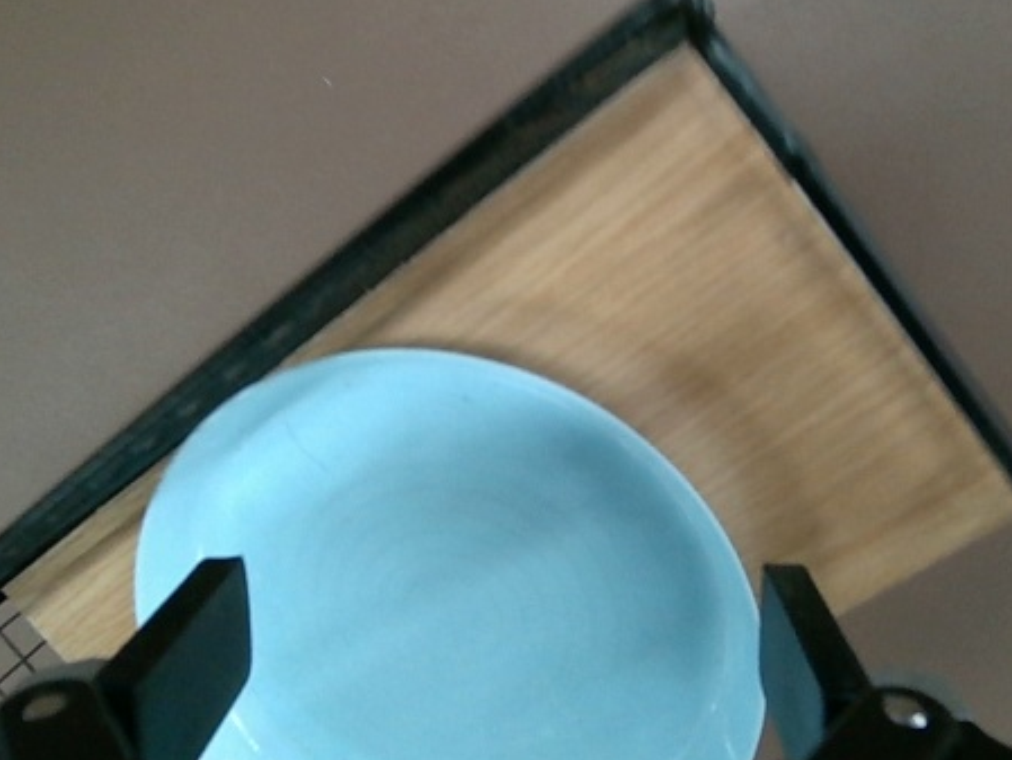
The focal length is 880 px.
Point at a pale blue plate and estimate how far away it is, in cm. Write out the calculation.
Pixel: (503, 610)
Edge pixels: (136, 578), (744, 578)
Size in the image = 744 - 136 = 608 px
Actual size: about 16.3 cm
Distance from the camera = focal length * actual size / size in the image = 880 * 16.3 / 608 = 23.6 cm
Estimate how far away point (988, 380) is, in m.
0.381
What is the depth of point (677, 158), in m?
0.218
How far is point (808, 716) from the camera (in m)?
0.120
